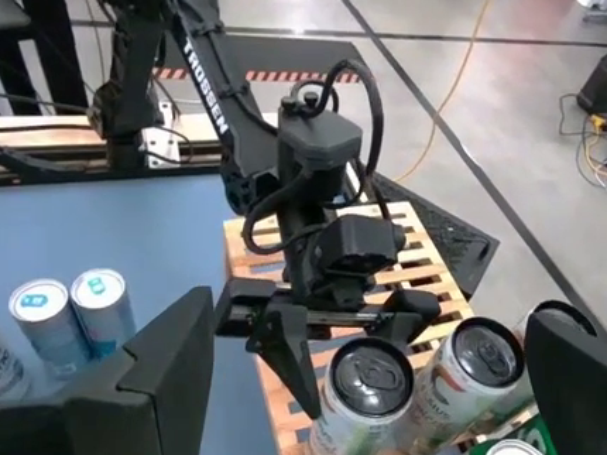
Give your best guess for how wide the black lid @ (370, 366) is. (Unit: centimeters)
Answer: Somewhere near 5.5cm.
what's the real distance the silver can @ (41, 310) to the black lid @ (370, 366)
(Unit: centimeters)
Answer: Looks like 35.6cm.
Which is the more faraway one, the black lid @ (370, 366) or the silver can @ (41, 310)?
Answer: The silver can is further.
